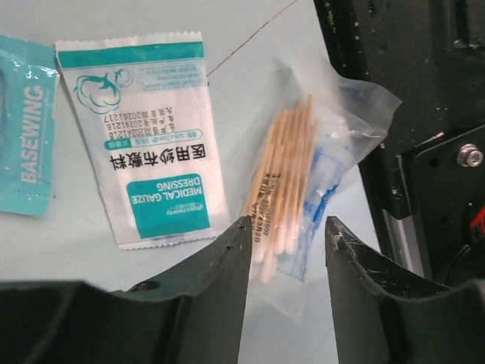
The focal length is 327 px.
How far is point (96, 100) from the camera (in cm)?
14.3
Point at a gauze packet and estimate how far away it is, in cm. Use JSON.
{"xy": [145, 145], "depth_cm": 15.3}
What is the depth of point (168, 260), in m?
0.178
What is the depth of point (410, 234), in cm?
21.0
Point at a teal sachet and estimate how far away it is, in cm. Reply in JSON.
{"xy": [20, 126], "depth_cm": 13.8}
